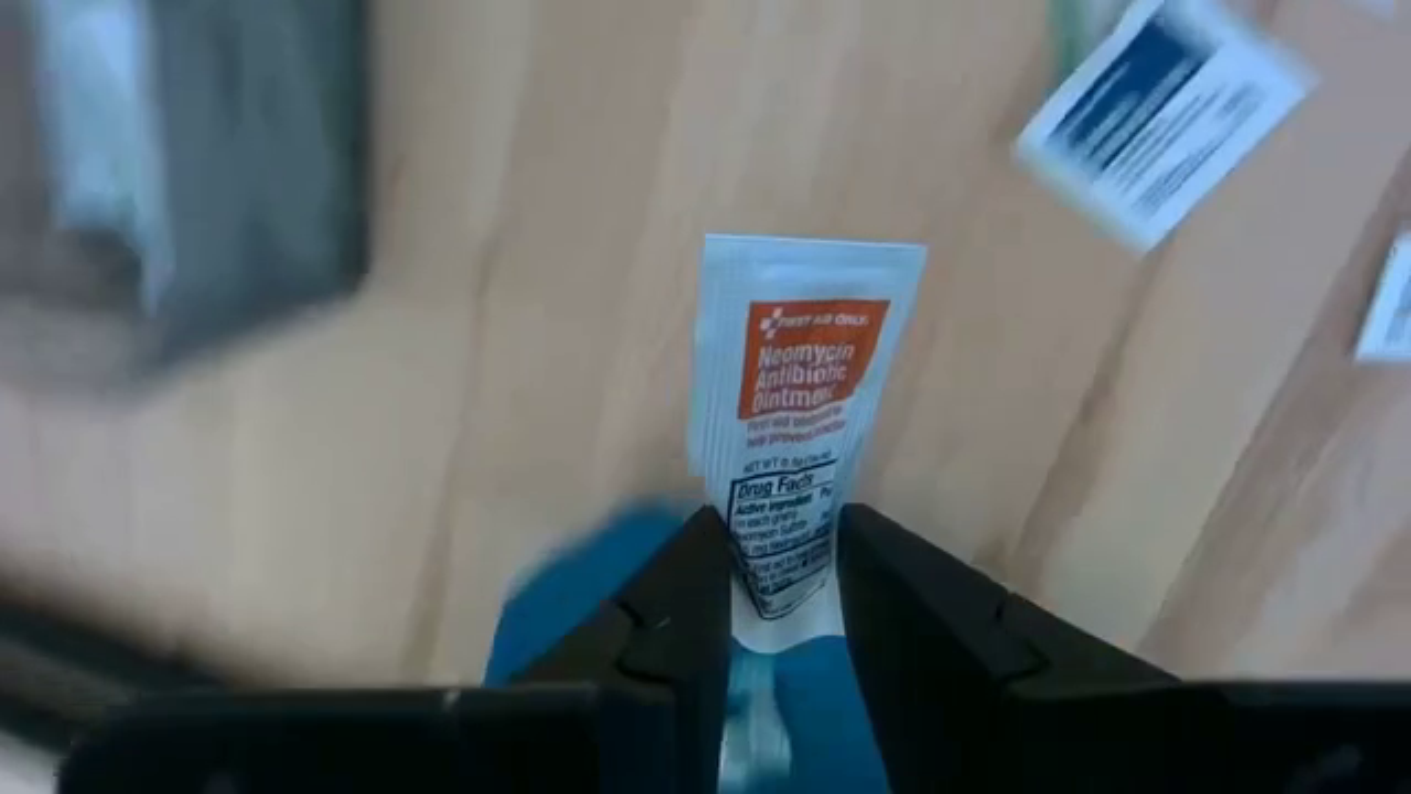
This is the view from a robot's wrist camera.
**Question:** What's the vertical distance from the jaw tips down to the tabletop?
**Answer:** The tool tip's height over the tabletop is 0.114m.

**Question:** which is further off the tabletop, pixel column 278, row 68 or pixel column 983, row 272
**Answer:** Of pixel column 278, row 68 and pixel column 983, row 272, pixel column 278, row 68 is higher.

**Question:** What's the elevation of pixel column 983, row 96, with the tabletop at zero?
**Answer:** Relative to the tabletop, the height of pixel column 983, row 96 is 0.000m.

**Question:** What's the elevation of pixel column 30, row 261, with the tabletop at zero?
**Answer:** Pixel column 30, row 261 is 0.045m above the tabletop.

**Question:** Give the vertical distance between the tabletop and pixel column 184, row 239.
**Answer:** Pixel column 184, row 239 is 0.075m above the tabletop.

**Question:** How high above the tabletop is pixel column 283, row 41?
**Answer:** Relative to the tabletop, the height of pixel column 283, row 41 is 0.039m.

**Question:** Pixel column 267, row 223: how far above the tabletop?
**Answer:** Pixel column 267, row 223 is 0.050m above the tabletop.

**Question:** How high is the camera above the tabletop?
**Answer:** The lens's height over the tabletop is 0.213m.

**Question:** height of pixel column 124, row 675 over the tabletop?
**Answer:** Pixel column 124, row 675 is 0.016m above the tabletop.

